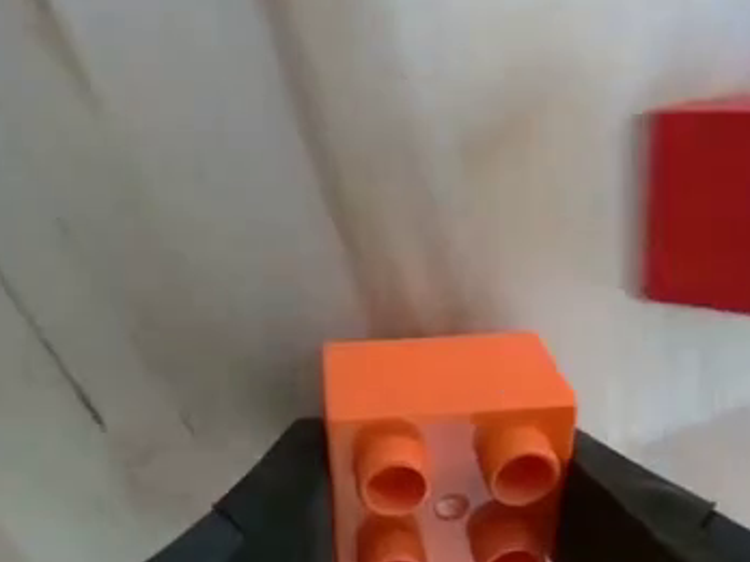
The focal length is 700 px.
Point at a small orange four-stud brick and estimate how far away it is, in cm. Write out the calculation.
Pixel: (445, 492)
Edge pixels: (333, 478), (564, 467)
Span in pixels = sqrt((564 - 333)^2 + (478 - 467)^2) = 231 px
Actual span: about 2.9 cm
Depth = focal length * actual span / span in pixels = 700 * 2.9 / 231 = 8.8 cm
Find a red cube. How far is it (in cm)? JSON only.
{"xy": [748, 199], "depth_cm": 10.6}
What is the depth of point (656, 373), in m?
0.131
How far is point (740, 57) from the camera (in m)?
0.108
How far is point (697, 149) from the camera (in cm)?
10.6
